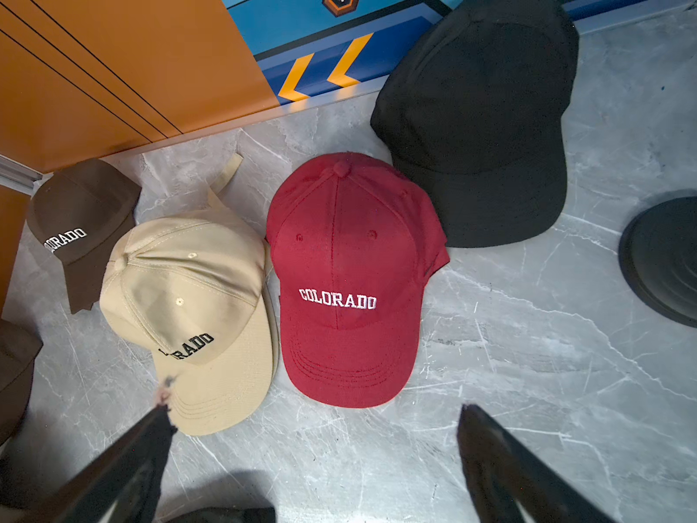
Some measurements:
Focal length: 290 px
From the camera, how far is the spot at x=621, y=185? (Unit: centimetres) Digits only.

34.3

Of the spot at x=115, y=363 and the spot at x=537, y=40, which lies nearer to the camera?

spot at x=537, y=40

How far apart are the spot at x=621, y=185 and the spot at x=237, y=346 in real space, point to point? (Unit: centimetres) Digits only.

45.8

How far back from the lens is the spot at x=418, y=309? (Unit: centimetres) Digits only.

33.5

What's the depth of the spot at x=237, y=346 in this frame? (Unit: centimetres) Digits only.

35.4

